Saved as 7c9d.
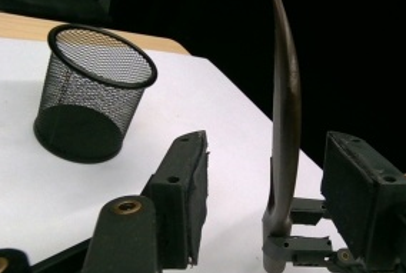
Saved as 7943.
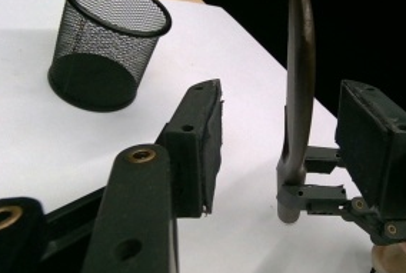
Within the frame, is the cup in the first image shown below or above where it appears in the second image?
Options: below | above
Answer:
below
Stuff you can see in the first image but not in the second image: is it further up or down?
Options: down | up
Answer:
up
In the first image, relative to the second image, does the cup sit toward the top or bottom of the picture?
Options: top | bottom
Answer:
bottom
